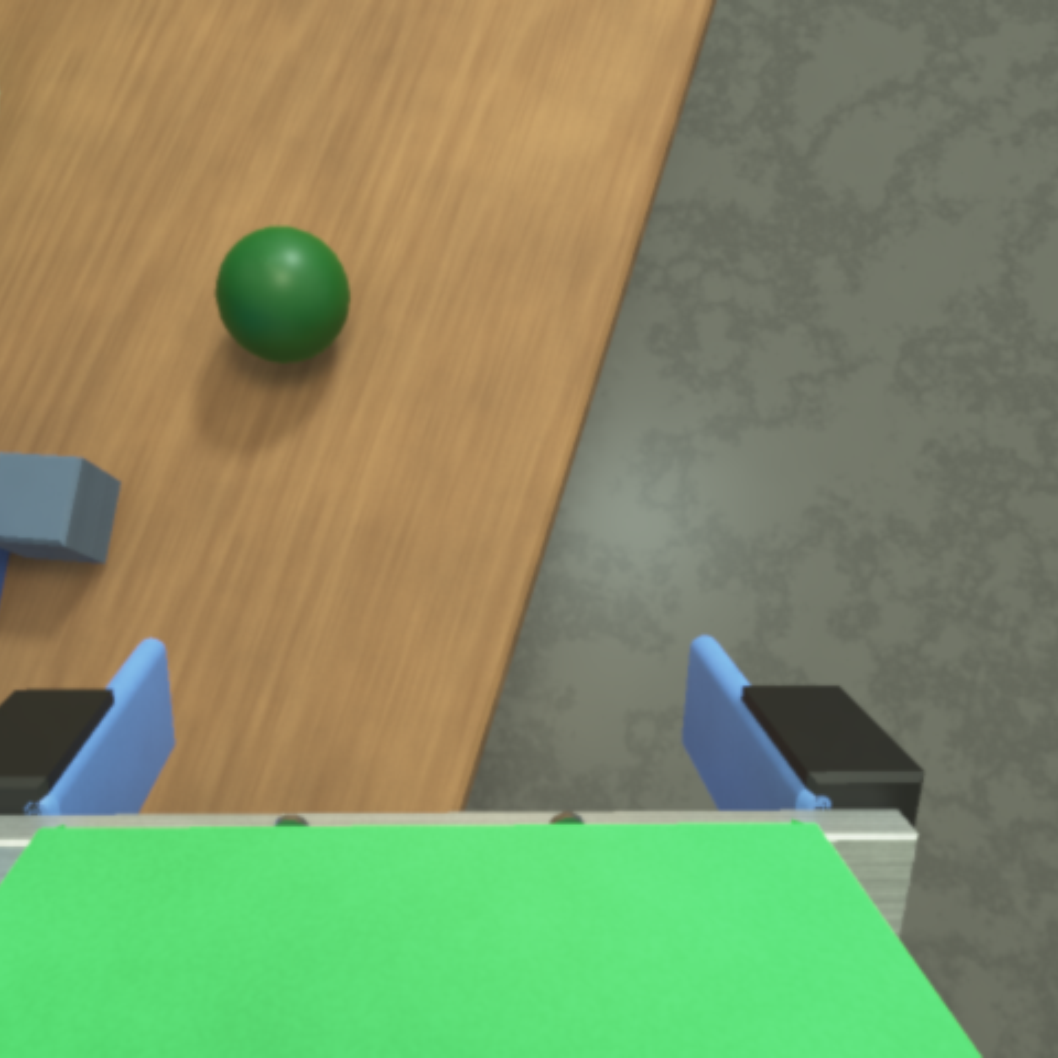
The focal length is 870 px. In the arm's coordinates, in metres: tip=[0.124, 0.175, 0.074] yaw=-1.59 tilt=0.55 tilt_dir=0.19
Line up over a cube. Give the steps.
Cube: pixel (51, 508)
Going straight down, the gripper lands at: (472, 715)
Gap right in the picture ≈ -0.125 m
Gap up in the picture ≈ 0.062 m
Picture right, in the arm's axes = (cos(yaw), sin(yaw)) = (cos(-1.59), sin(-1.59)) = (-0.019, -1.000)
Picture up, in the arm's axes = (-sin(yaw), cos(yaw)) = (1.000, -0.019)
Move = gap right × picture right + gap up × picture up = -0.125 × (-0.019, -1.000) + 0.062 × (1.000, -0.019) = (0.064, 0.124) m
Target = tip + move = (0.124, 0.175) + (0.064, 0.124) = (0.188, 0.299) m
Distance to move = √(0.064² + 0.124²) = 0.140 m
Already lined up (within 0.02 m)? 0.140 ≥ 0.02, so no
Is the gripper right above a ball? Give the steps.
Ball: pixel (283, 294)
Going straight down, the gripper lands at: (472, 715)
Gap right in the picture ≈ -0.051 m
Gap up in the picture ≈ 0.122 m
Picture right, in the arm's axes = (cos(yaw), sin(yaw)) = (cos(-1.59), sin(-1.59)) = (-0.019, -1.000)
Picture up, in the arm's axes = (-sin(yaw), cos(yaw)) = (1.000, -0.019)
Move = gap right × picture right + gap up × picture up = -0.051 × (-0.019, -1.000) + 0.122 × (1.000, -0.019) = (0.123, 0.049) m
Target = tip + move = (0.124, 0.175) + (0.123, 0.049) = (0.247, 0.224) m
Distance to move = √(0.123² + 0.049²) = 0.132 m
Lined up (within 0.02 m)? 0.132 ≥ 0.02, so no
